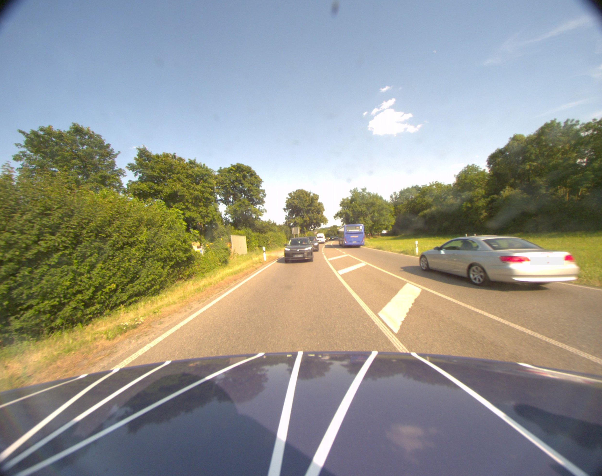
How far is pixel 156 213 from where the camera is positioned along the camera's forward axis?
28.9 ft

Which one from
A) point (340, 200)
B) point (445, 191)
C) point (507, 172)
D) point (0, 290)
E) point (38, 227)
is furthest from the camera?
point (445, 191)

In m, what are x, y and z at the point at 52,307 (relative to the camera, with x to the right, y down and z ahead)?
(-4.63, 1.30, 4.07)

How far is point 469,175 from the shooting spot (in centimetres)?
4702

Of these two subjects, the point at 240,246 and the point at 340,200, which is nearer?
the point at 240,246

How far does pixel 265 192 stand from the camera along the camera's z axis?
143ft

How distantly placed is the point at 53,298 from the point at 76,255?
102 cm

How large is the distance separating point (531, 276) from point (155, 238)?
10307 millimetres

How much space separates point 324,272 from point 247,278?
139 inches

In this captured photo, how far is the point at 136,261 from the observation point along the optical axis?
246 inches

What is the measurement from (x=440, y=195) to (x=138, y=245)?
88.1 meters

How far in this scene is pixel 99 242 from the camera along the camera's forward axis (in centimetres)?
513

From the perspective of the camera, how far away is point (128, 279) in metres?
5.75

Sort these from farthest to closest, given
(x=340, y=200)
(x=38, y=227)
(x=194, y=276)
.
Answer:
(x=340, y=200) → (x=194, y=276) → (x=38, y=227)

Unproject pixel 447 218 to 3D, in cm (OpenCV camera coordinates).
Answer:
(3952, -514, 5946)

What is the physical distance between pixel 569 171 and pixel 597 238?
54.0ft

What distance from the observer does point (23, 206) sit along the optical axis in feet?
13.7

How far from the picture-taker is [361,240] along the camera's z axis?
2576cm

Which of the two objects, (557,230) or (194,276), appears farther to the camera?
(557,230)

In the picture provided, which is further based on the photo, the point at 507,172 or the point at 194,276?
the point at 507,172

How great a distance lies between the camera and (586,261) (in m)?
4.20

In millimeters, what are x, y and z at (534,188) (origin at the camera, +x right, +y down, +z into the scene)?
(44252, -9287, 41856)

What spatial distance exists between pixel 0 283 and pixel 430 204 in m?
88.3
